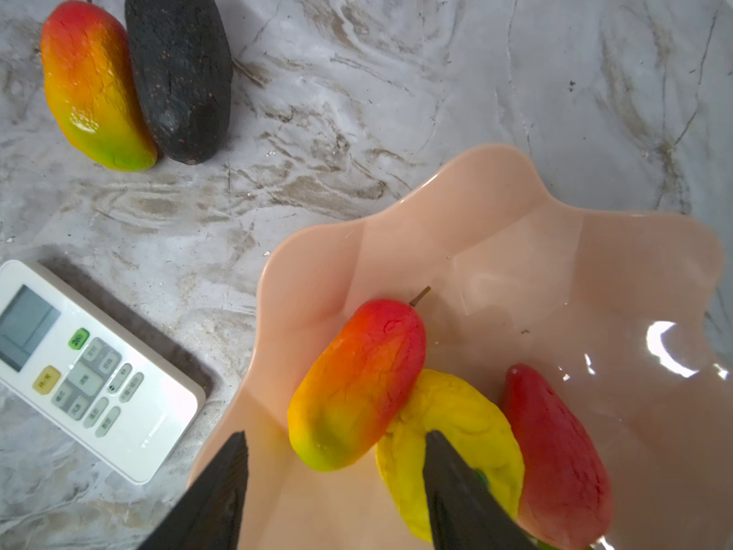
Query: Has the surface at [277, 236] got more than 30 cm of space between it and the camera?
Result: No.
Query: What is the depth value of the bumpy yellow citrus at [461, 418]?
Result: Approximately 14.4 cm.
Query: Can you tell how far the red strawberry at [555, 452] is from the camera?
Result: Approximately 15.1 cm.
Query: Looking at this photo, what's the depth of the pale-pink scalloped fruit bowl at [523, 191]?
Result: Approximately 14.7 cm.
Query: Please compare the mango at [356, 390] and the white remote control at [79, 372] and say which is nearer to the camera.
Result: The mango.
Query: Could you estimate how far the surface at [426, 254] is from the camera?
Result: Approximately 16.4 cm.
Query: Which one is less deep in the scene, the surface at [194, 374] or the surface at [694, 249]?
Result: The surface at [694, 249].
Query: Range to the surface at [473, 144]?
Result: Approximately 20.6 cm.
